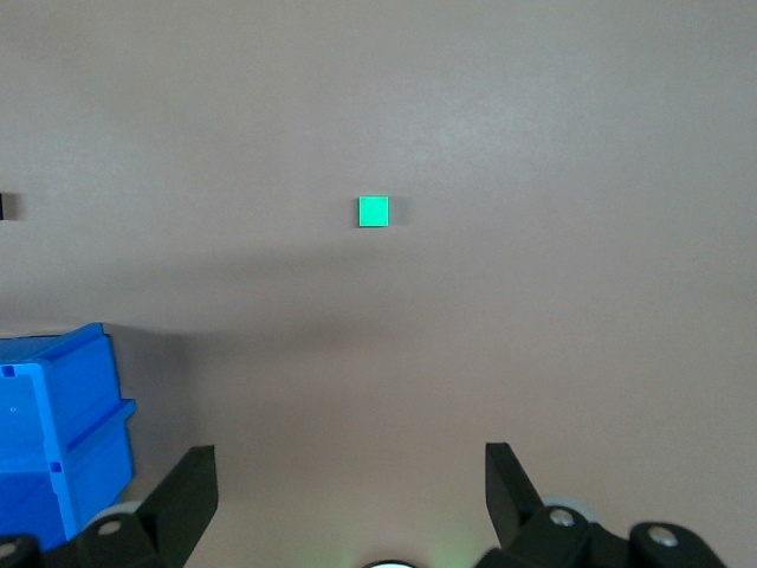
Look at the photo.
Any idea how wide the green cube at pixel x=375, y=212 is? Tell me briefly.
The true width of the green cube at pixel x=375, y=212 is 35 millimetres.
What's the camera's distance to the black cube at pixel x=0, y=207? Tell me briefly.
The black cube at pixel x=0, y=207 lies at roughly 591 millimetres from the camera.
